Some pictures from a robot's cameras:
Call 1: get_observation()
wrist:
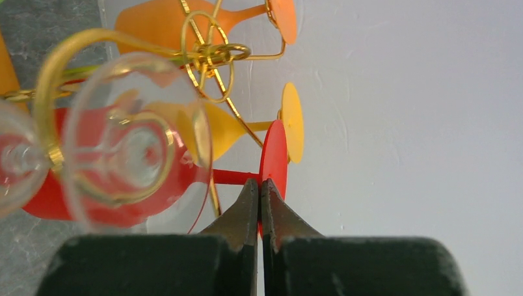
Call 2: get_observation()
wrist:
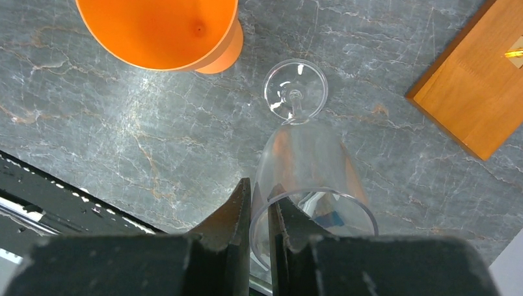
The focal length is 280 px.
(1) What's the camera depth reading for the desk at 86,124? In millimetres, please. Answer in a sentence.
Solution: From where the picture was taken, the desk at 86,124 is about 324 millimeters away.
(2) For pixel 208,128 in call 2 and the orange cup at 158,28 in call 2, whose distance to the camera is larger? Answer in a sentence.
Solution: Of pixel 208,128 in call 2 and the orange cup at 158,28 in call 2, the one farther from the camera is pixel 208,128 in call 2.
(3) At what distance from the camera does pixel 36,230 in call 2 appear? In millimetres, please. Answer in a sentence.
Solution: The distance from the camera to pixel 36,230 in call 2 is 348 millimeters.
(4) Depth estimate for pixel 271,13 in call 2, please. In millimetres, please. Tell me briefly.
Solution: Pixel 271,13 in call 2 is at a depth of 302 millimeters.
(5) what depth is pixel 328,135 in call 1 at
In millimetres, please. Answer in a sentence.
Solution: The distance between the lens and pixel 328,135 in call 1 is 410 millimeters.
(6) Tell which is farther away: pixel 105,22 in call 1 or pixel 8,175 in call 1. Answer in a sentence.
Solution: Comparing how far pixel 105,22 in call 1 and pixel 8,175 in call 1 are from the camera, the farther is pixel 105,22 in call 1.
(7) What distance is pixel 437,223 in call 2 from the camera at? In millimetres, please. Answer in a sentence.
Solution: Pixel 437,223 in call 2 appears at a camera distance of 361 millimeters.
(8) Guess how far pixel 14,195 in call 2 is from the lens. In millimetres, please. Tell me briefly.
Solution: The depth of pixel 14,195 in call 2 is 340 millimeters.
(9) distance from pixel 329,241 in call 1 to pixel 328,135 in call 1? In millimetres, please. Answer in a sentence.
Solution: Taking depth into account, pixel 329,241 in call 1 and pixel 328,135 in call 1 are 389 millimeters apart.
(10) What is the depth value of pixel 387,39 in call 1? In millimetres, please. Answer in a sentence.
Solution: The estimated depth of pixel 387,39 in call 1 from the camera is 363 millimeters.
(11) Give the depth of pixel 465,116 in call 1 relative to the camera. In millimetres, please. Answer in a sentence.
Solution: From the lens, pixel 465,116 in call 1 is about 345 millimeters away.
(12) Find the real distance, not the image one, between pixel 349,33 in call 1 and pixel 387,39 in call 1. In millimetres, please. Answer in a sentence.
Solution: A string stretched from pixel 349,33 in call 1 to pixel 387,39 in call 1 would measure 49 millimeters.
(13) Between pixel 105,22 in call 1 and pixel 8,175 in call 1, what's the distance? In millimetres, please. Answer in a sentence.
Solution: Pixel 8,175 in call 1 lies at a distance from pixel 105,22 in call 1 of about 429 millimeters.
